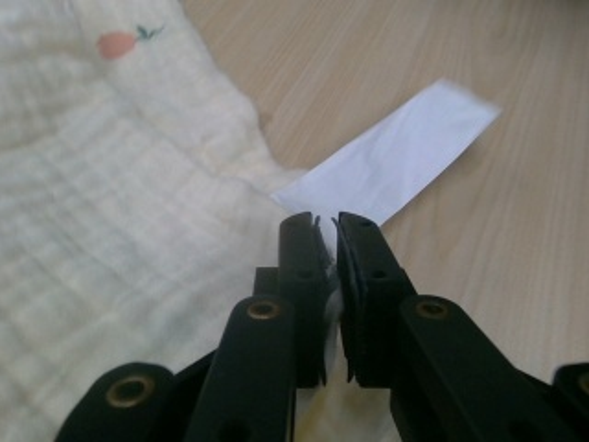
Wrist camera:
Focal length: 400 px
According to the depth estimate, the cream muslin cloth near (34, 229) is 12.0 centimeters from the camera.
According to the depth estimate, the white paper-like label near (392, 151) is 14.4 centimeters from the camera.
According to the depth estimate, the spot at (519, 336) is 13.3 centimeters from the camera.
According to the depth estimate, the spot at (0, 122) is 13.4 centimeters from the camera.
